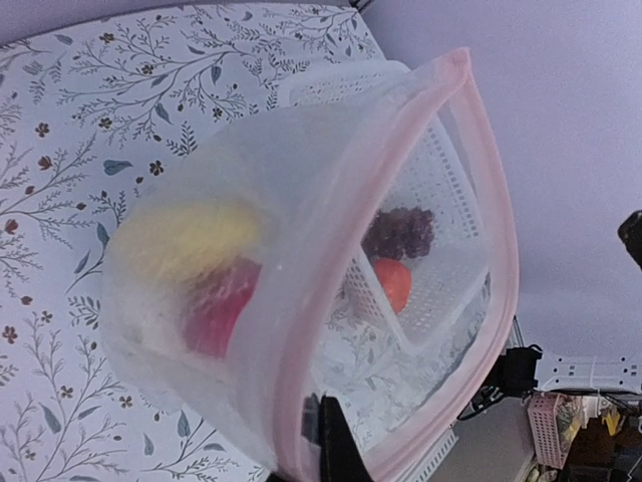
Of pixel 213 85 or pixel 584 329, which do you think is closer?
pixel 213 85

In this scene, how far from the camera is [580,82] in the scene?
16.22 inches

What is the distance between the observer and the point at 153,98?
0.350 m

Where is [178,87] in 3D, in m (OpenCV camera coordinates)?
(-0.171, -0.182, 0.368)

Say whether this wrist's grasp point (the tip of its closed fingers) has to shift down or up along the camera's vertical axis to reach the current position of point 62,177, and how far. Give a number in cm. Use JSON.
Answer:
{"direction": "up", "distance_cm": 11.3}

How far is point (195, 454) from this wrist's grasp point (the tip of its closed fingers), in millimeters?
308

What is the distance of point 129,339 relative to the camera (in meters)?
0.283

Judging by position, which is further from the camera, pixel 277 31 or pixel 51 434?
pixel 277 31

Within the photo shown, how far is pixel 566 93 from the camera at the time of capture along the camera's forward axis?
0.440 m

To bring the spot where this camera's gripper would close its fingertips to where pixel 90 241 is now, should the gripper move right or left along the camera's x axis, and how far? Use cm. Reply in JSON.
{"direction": "left", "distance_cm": 22.7}

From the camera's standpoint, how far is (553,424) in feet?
2.135

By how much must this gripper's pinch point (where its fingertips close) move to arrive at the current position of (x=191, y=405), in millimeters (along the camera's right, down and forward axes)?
(-132, 123, 216)

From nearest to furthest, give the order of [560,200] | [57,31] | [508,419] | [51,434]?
[51,434] → [57,31] → [560,200] → [508,419]

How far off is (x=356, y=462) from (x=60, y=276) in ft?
1.085

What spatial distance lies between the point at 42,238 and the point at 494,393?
748 millimetres

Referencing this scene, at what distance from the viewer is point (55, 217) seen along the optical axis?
0.894ft

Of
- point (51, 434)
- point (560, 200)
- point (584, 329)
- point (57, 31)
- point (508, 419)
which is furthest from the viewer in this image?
point (508, 419)

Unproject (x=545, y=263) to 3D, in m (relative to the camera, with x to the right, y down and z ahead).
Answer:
(0.469, 0.056, 0.599)

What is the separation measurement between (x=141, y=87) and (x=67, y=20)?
6.16 inches

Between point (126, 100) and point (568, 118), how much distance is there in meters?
0.664

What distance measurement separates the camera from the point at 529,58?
0.460m

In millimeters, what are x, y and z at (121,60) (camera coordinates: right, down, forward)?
(-238, -213, 331)

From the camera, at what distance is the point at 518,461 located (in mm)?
663

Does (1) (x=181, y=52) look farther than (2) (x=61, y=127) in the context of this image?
Yes

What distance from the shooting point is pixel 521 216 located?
0.600 meters

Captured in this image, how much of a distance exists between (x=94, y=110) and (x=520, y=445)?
1099 millimetres

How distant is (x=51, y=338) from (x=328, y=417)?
31.5 centimetres
